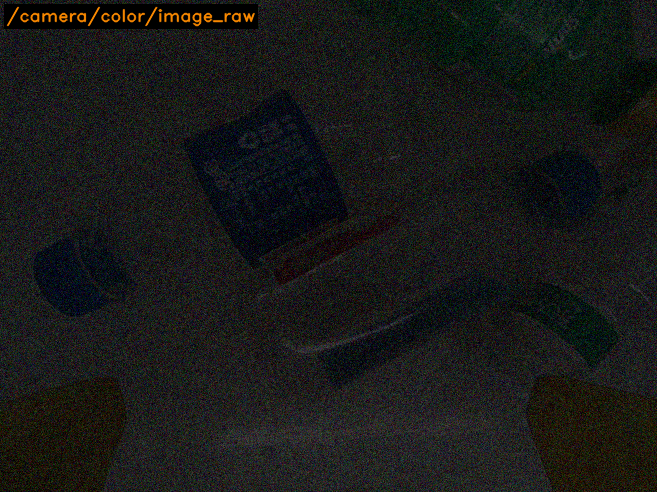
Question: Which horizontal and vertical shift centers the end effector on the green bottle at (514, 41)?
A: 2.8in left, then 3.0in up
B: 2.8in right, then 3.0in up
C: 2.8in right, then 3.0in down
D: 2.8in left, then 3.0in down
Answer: B

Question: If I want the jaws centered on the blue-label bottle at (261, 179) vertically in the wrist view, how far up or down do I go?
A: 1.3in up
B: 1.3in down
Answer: A

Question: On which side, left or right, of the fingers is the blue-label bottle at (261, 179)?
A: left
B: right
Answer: A

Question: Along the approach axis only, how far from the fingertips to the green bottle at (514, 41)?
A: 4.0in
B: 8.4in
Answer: A

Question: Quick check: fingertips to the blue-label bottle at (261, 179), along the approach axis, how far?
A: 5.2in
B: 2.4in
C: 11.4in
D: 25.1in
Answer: B

